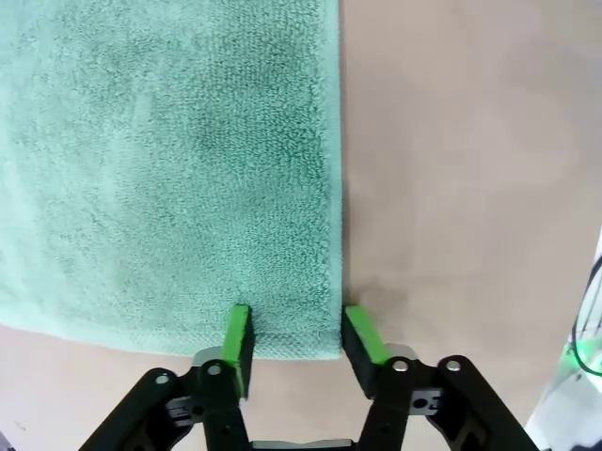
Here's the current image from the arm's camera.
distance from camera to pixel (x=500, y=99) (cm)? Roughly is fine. 11
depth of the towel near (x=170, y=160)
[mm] 130
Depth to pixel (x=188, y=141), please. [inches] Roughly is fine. 5
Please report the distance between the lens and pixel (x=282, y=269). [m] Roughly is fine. 0.14
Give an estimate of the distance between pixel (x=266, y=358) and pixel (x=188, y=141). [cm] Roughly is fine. 11
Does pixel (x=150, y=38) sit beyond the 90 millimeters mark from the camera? Yes.
